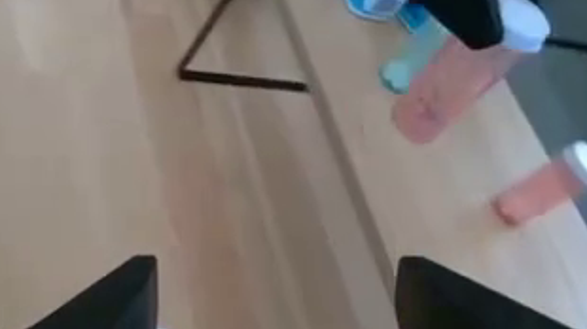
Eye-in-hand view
the bottle at <449, 80> distance from viewpoint (inches) ... 9.1
the spot at pixel <125, 123> depth value (inches) ... 18.6
the spot at pixel <290, 59> camera depth (inches) ... 24.7
